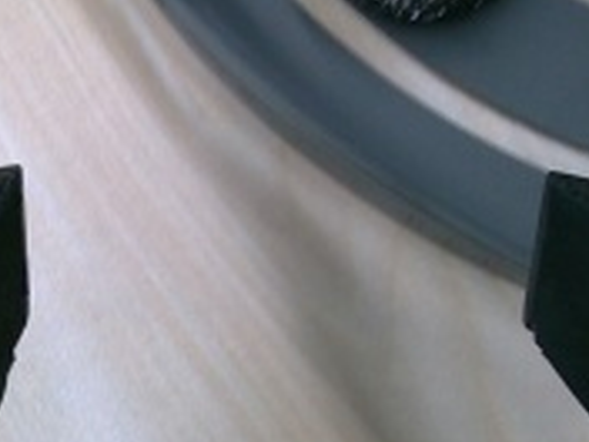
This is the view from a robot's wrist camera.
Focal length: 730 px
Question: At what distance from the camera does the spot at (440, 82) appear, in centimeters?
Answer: 17.5cm

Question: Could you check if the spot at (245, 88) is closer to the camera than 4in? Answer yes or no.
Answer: No

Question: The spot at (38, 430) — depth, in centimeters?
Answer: 17.2cm

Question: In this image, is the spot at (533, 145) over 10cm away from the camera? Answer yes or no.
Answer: Yes

